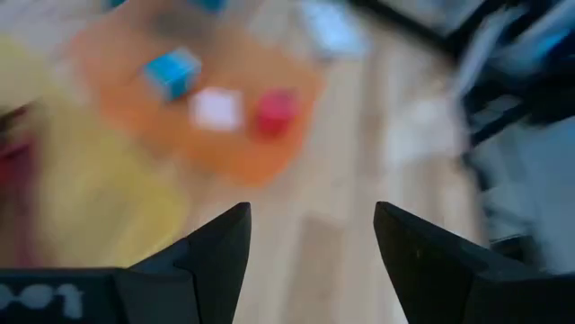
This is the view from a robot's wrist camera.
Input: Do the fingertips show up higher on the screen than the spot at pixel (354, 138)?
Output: no
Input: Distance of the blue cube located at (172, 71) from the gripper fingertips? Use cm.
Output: approx. 22.4 cm
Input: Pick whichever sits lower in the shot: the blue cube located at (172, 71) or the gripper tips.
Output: the gripper tips
